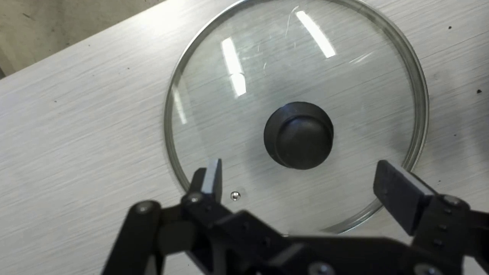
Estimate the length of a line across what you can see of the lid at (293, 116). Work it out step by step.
Actual span ≈ 25.0 cm
Opposite edges: (164, 116), (427, 116)
Span in pixels = 427 − 164 = 263 px
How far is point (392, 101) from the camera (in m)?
0.27
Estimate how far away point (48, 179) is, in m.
0.28
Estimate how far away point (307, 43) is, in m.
0.25
